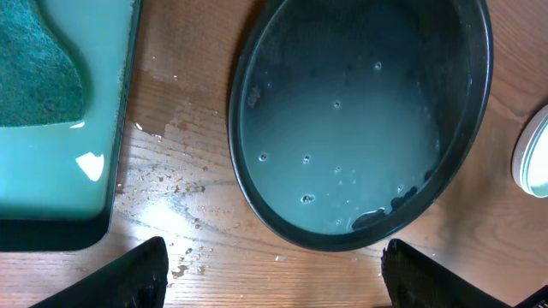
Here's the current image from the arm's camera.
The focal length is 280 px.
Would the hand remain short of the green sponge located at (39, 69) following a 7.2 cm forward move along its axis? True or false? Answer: true
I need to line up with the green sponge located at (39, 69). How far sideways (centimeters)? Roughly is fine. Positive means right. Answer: -16
